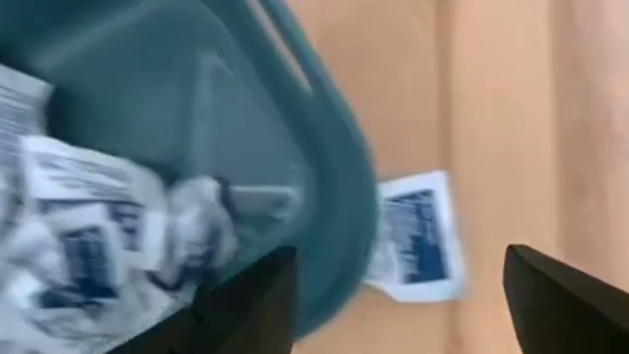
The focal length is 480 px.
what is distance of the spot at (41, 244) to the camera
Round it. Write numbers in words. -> sixteen centimetres
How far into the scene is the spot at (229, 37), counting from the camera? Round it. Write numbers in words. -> eighteen centimetres
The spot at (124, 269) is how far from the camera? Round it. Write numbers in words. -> seventeen centimetres
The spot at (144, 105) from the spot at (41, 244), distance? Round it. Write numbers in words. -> six centimetres
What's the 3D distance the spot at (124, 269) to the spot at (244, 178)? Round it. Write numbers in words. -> five centimetres
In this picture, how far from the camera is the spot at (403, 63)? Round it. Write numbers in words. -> eighteen centimetres
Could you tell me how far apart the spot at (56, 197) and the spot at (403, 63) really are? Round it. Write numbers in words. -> thirteen centimetres
